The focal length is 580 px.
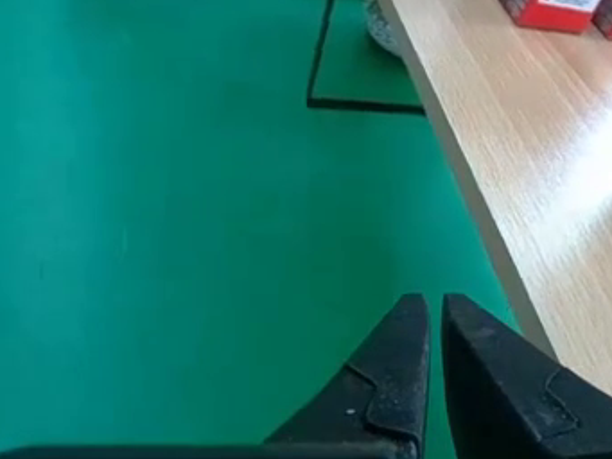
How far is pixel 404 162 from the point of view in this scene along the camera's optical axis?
43.9 cm

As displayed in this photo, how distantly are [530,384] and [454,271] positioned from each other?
1.035 feet

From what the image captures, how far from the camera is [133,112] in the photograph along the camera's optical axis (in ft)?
1.371

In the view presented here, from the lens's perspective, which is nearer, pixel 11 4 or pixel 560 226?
pixel 560 226

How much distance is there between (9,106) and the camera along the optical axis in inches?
15.71

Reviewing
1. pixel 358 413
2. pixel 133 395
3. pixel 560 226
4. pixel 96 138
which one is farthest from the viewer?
pixel 96 138

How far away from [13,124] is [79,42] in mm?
102

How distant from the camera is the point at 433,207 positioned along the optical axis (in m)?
0.413

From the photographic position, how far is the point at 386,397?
0.067m

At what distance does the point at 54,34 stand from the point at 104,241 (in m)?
0.203

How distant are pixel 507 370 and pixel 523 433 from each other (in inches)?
0.47

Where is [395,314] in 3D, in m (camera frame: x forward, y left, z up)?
(0.094, -0.015, -0.014)

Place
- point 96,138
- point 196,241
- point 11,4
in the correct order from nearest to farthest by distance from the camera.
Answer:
point 196,241 → point 96,138 → point 11,4

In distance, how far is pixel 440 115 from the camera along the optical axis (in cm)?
23.7

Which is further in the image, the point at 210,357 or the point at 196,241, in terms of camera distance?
the point at 196,241

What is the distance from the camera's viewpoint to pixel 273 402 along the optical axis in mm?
295

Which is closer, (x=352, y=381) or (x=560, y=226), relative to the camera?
(x=352, y=381)

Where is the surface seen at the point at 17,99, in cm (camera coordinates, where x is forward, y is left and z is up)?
(40.5, 18.4, 8.4)

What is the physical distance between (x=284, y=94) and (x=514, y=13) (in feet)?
0.682

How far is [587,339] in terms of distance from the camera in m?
0.167

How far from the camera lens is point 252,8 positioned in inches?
21.38

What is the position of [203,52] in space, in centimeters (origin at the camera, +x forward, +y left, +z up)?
(48.0, 7.9, 14.0)

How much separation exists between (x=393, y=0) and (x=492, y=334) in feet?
0.803
